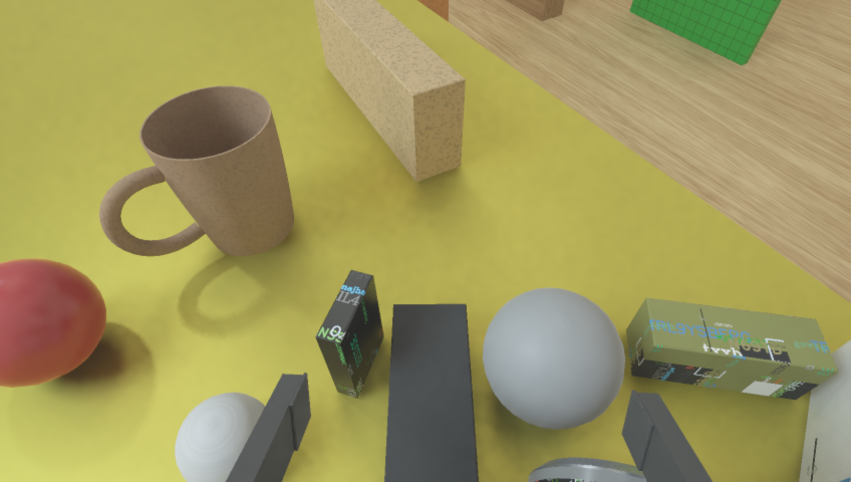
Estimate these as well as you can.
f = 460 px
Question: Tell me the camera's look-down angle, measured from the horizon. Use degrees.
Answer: Approximately 50°.

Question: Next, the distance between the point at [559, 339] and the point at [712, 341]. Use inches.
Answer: Approximately 3.5 in.

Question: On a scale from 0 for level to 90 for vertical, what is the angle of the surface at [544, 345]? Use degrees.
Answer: Approximately 24°.

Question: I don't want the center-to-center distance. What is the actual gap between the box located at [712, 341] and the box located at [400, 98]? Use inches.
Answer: Approximately 6.9 in.

